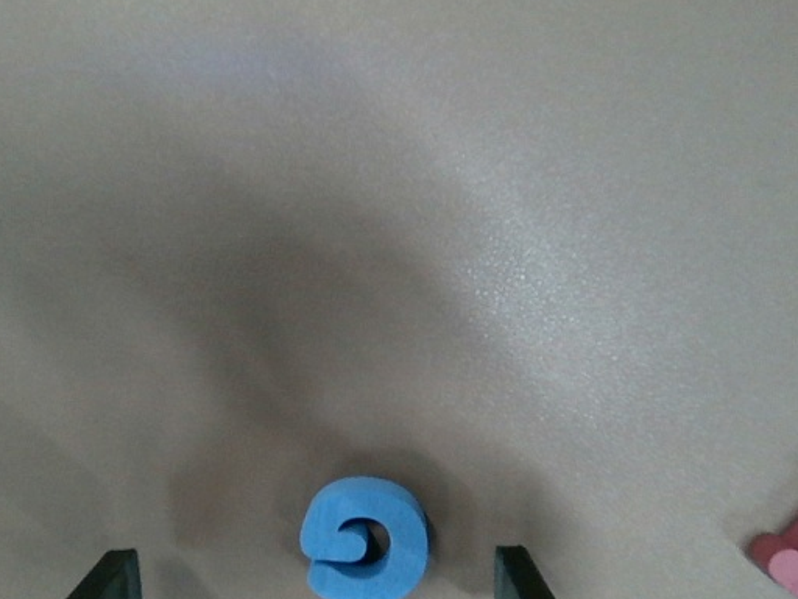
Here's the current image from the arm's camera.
<question>Need the left-right offset of the small blue foam letter located at (343, 510) wrt the fingertips.</question>
<answer>Roughly 0.7 centimeters right for the small blue foam letter located at (343, 510).</answer>
